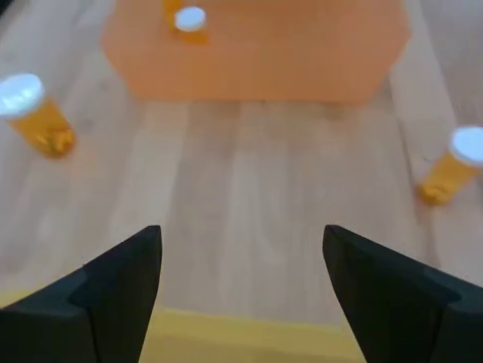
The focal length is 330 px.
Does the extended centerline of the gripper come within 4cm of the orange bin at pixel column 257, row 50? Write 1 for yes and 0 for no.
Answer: 0
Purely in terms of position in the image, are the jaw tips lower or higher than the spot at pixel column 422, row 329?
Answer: higher
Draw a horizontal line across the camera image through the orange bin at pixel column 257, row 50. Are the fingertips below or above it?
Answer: below
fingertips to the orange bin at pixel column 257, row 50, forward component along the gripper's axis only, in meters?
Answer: about 0.182m
